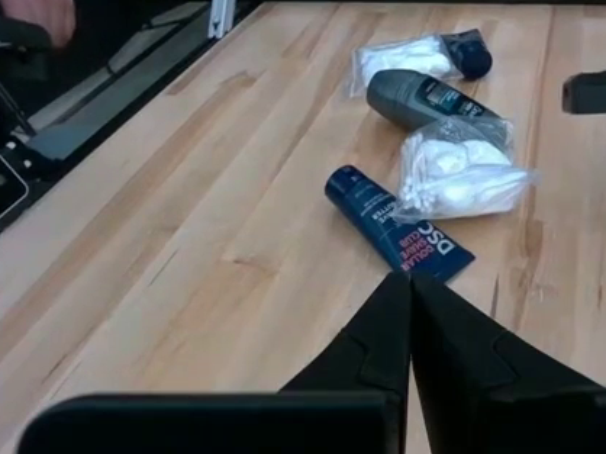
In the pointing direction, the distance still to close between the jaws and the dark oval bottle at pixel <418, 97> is 26.9 cm.
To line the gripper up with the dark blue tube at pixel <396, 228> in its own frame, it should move 0.4 cm to the right and 5.2 cm down.
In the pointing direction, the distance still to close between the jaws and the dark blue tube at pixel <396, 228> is 17.2 cm.
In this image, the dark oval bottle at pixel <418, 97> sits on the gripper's right.
